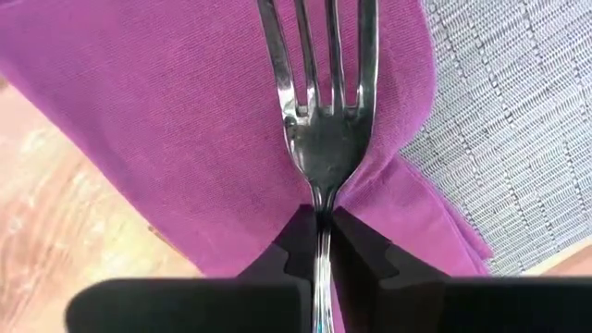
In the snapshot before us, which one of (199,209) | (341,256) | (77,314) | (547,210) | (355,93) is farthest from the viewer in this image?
(547,210)

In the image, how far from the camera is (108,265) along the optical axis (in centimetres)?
14.2

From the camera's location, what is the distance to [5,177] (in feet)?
0.391

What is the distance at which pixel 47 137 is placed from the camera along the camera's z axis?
0.115 m

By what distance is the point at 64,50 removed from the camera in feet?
0.332

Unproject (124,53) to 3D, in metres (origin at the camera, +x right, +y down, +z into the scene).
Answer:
(-0.061, -0.040, 0.103)

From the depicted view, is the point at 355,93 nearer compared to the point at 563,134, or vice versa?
the point at 355,93

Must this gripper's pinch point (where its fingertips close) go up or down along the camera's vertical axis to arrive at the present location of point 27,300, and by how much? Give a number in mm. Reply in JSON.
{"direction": "down", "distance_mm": 44}

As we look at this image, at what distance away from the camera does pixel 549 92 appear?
0.132 meters

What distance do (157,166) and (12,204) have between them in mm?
67

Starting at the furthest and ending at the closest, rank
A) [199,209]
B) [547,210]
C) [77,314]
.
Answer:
[547,210], [199,209], [77,314]

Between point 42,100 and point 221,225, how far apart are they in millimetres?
80

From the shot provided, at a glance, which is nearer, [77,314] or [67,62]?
[77,314]

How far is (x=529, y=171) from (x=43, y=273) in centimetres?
23.9

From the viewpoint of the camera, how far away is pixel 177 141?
11.4 centimetres

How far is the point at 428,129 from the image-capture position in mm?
130

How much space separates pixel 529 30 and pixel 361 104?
0.081 metres

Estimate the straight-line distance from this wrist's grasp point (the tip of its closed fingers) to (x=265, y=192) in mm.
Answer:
29

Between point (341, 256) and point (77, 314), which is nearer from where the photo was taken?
point (77, 314)

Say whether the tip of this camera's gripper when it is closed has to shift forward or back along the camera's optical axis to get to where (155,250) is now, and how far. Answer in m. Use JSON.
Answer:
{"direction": "forward", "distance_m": 0.033}

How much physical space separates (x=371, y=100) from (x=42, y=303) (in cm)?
18.1

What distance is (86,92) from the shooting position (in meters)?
0.106

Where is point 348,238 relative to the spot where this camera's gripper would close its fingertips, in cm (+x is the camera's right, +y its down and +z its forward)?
(0.3, -0.1, -3.3)

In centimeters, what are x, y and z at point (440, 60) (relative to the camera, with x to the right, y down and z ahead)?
(5.7, -4.3, 11.8)

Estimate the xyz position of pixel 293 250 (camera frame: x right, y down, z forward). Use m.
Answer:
(-0.001, 0.019, 0.069)

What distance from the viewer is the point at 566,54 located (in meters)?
0.124

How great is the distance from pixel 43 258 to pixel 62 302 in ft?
0.088
